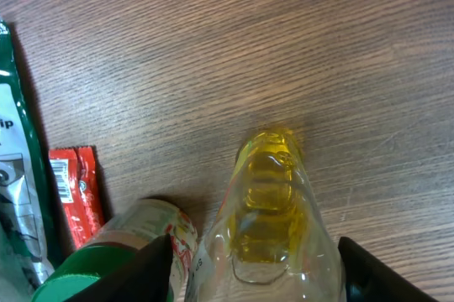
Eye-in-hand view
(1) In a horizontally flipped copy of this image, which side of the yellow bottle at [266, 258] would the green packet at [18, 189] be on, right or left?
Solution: right
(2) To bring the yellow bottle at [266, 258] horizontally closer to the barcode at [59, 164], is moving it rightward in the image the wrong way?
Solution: yes
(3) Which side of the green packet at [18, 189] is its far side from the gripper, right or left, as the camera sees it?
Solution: left
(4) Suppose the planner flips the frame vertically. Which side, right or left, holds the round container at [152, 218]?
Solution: left
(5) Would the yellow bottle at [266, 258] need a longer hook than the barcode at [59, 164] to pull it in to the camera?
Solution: no
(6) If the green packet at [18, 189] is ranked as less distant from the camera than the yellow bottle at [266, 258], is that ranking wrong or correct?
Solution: wrong
